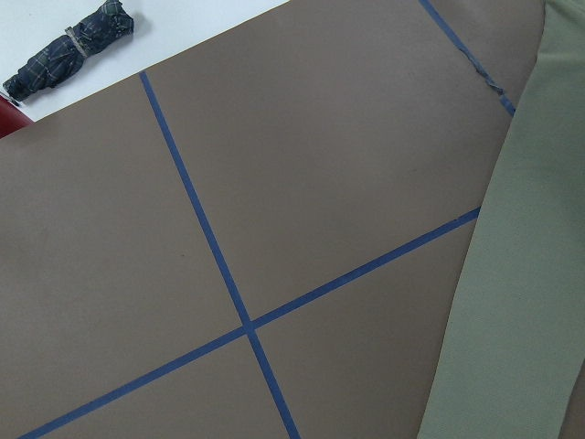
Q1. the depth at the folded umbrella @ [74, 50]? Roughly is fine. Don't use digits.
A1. Seven hundred twenty-five millimetres

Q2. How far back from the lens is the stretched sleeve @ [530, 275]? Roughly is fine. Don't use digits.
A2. Four hundred fifty-seven millimetres

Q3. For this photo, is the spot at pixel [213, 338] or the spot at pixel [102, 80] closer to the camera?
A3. The spot at pixel [213, 338]

